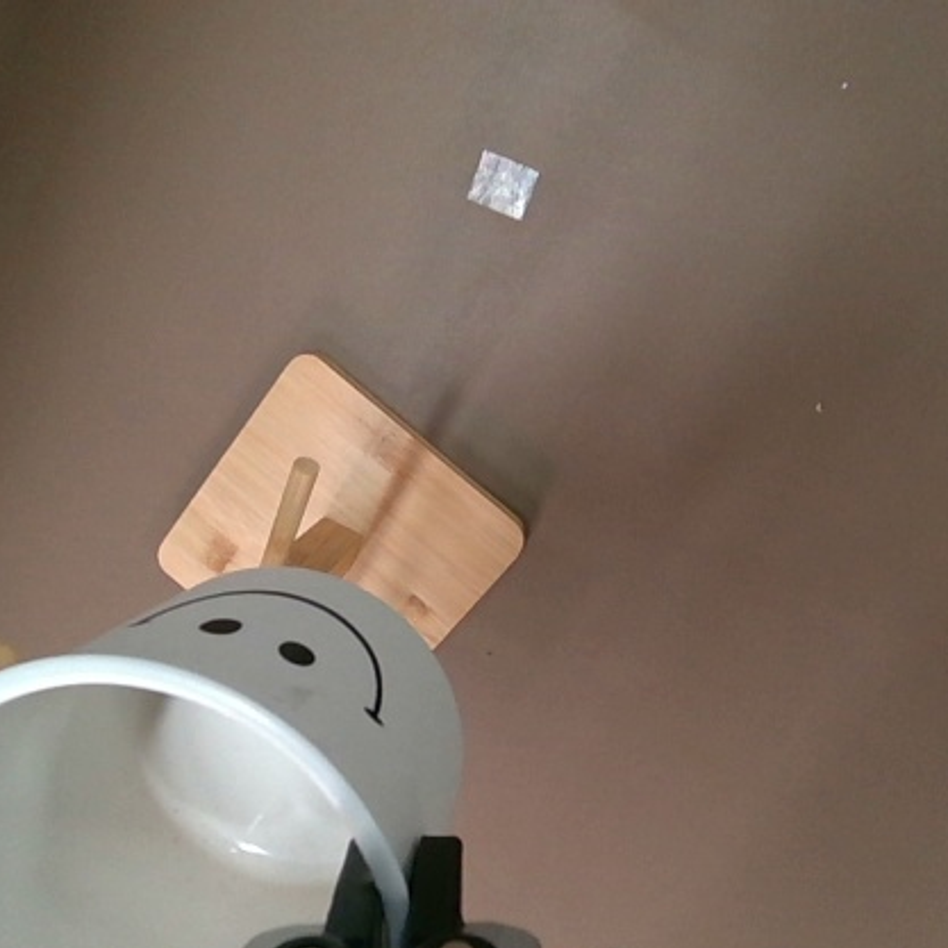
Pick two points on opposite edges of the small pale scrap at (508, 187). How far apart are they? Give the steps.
Actual size ≈ 2.9 cm
Edge pixels: (476, 174), (531, 196)
Size in pixels = √((531 - 476)² + (196 - 174)²) = 59 px
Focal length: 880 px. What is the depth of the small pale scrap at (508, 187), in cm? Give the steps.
Distance from the camera = focal length · actual size / size in pixels = 880 · 2.9 / 59 = 43.3 cm
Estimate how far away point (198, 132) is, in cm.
44.9
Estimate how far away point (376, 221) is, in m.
0.449
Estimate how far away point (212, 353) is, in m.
0.483
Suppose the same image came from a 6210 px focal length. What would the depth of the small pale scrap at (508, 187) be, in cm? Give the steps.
Distance from the camera = focal length · actual size / size in pixels = 6210 · 2.9 / 59 = 305.2 cm
